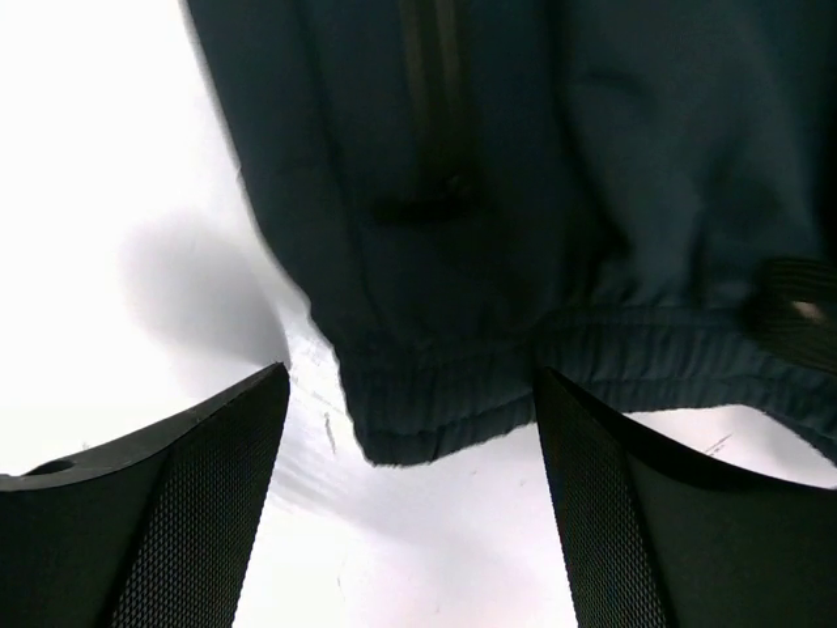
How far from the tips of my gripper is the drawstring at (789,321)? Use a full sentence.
From the fingertips, the distance to the drawstring at (789,321) comes to 120 millimetres.
